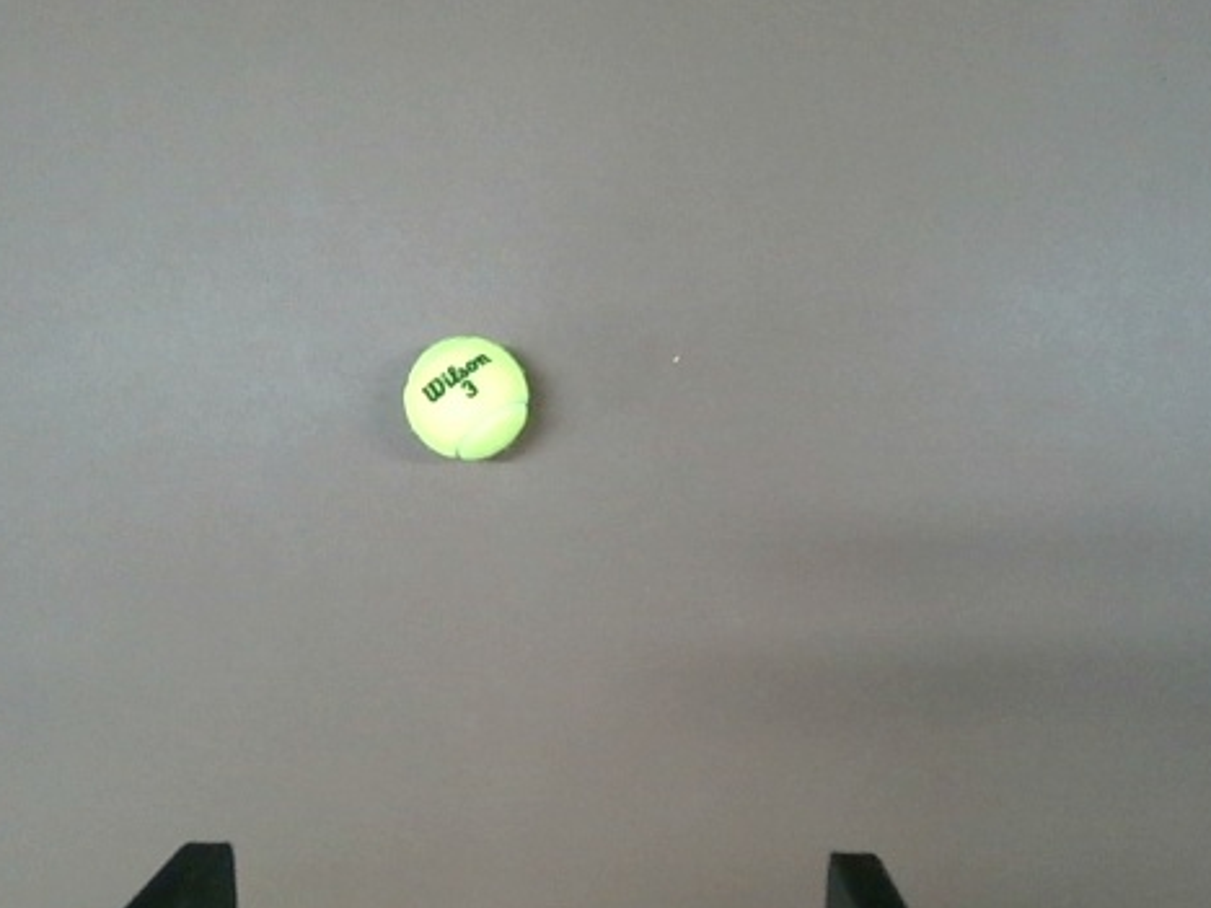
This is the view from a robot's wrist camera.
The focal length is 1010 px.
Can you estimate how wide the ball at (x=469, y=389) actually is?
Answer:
6.6 cm.
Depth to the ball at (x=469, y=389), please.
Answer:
53.8 cm.
